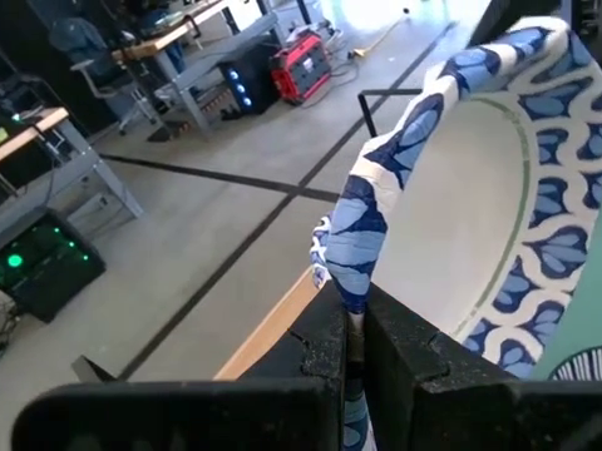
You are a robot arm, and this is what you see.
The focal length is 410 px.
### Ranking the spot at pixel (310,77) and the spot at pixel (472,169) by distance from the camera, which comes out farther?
the spot at pixel (310,77)

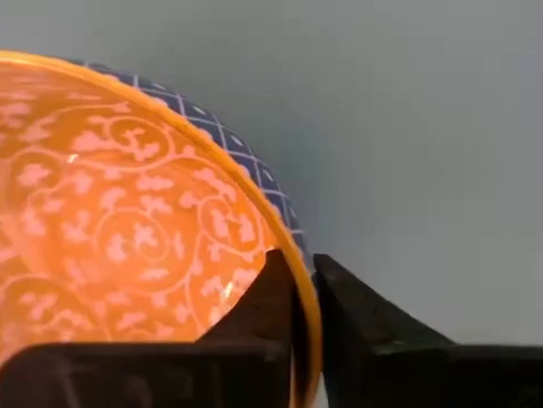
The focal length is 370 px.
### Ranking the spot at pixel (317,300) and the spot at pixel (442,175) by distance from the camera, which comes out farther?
the spot at pixel (442,175)

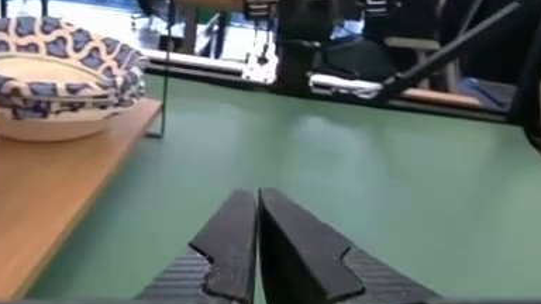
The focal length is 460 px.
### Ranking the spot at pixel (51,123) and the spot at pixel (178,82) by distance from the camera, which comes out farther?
the spot at pixel (178,82)

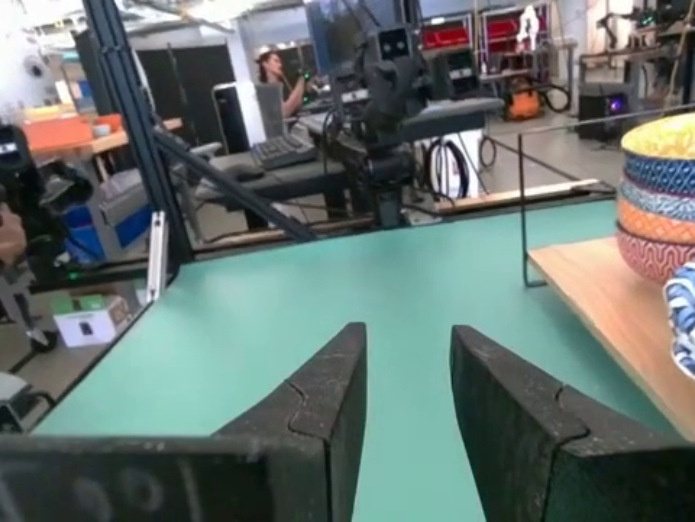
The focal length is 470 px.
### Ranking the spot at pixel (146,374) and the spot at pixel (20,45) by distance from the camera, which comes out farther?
the spot at pixel (20,45)

